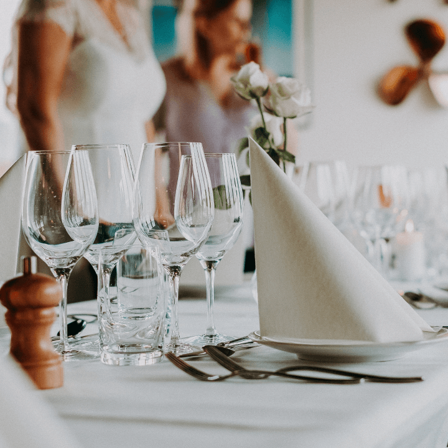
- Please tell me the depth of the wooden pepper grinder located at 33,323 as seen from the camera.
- 96.9 cm
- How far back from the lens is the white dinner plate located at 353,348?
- 102.0 cm
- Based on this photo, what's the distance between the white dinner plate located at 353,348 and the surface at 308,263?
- 10.0 cm
